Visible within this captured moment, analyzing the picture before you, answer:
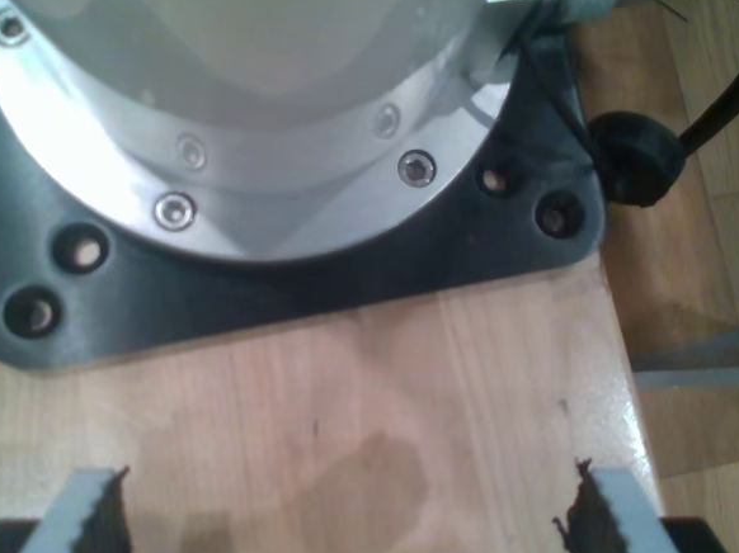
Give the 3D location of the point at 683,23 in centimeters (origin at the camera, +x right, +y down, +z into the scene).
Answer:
(45.9, -37.0, 114.1)

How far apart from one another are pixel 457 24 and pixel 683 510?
1.068 m

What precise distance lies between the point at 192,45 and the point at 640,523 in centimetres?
8.6

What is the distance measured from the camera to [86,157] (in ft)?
0.535

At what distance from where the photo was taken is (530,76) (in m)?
0.158

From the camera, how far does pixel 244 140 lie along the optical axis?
0.339ft

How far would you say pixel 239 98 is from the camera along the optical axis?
0.090 meters

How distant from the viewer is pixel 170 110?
0.096 m

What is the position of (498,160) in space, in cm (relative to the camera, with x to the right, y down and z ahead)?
(2.9, -2.6, 17.3)

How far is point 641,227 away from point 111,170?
1.044m

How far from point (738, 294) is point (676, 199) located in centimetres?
15.9

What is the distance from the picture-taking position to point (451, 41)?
9.4cm

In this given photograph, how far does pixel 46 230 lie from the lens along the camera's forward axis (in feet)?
0.574

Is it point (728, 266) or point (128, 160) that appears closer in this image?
point (128, 160)

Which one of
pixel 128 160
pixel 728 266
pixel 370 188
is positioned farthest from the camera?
pixel 728 266

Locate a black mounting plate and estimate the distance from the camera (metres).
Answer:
(281, 286), 0.166 metres

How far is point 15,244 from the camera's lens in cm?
17.3
